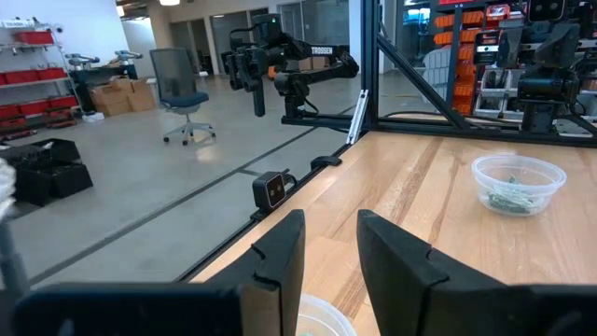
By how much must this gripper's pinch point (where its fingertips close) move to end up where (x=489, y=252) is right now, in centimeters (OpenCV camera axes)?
(20.4, 7.5, 23.1)

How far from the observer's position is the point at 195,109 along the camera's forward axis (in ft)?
11.667

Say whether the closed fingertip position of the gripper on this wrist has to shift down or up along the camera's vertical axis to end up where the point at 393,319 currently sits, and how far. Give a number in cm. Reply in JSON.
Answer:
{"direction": "down", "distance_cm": 1.9}

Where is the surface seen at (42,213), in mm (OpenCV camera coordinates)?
(-2029, 336, 2328)

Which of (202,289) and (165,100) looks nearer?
(202,289)

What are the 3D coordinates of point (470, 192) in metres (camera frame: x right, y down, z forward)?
(0.262, 0.035, 0.463)

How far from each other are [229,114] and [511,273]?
15.768ft

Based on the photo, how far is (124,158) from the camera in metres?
3.368

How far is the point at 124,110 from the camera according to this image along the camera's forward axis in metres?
5.276

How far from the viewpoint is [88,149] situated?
3.784 metres

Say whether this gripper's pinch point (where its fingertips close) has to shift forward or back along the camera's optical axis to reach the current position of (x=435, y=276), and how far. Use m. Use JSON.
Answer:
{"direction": "back", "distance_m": 0.049}

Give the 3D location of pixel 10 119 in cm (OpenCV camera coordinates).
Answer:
(-412.5, -72.8, 422.4)

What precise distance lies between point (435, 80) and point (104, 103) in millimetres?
5116

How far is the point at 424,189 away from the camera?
0.488 metres

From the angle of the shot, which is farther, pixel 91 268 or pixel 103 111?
pixel 103 111

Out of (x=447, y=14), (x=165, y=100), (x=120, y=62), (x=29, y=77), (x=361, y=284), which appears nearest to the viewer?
(x=361, y=284)

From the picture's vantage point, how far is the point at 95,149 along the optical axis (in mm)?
3763

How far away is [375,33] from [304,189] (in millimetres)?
433

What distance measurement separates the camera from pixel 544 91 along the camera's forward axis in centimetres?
58.0

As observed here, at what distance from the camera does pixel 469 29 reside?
221.5cm

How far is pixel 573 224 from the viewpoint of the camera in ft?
1.219

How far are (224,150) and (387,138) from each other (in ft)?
9.131

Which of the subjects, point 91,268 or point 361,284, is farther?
point 91,268

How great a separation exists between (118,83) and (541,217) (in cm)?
602.5

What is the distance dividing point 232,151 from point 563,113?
2.950 metres

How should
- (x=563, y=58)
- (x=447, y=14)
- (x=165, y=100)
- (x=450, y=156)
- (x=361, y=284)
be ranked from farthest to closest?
1. (x=165, y=100)
2. (x=447, y=14)
3. (x=450, y=156)
4. (x=563, y=58)
5. (x=361, y=284)

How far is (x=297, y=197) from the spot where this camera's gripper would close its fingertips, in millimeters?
390
